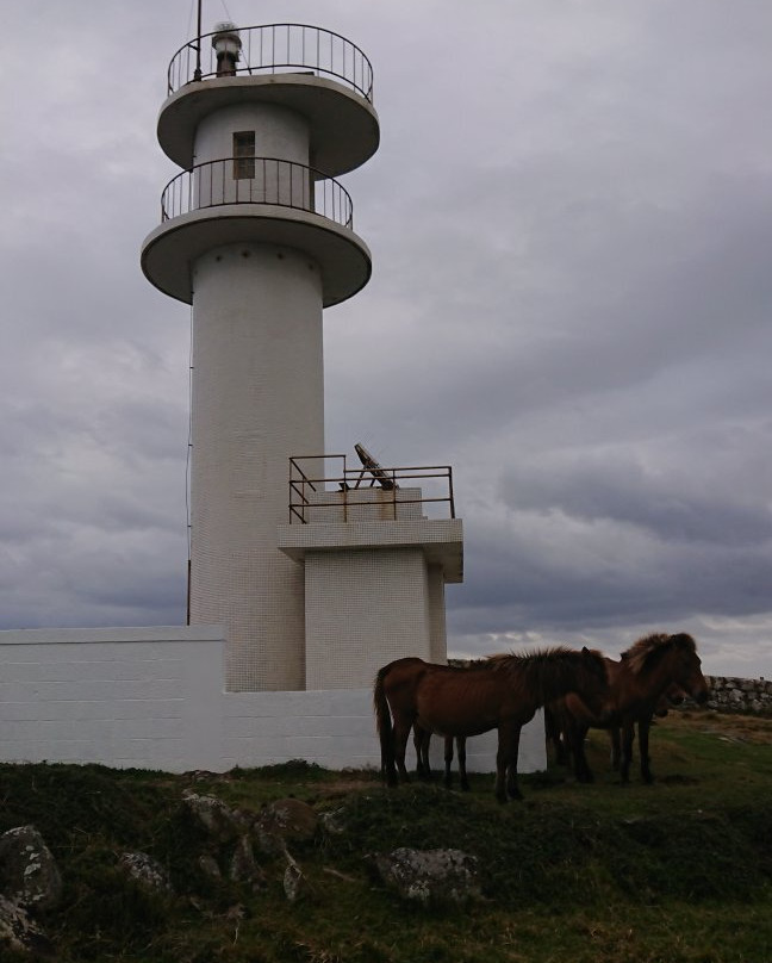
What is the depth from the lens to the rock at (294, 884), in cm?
890.6
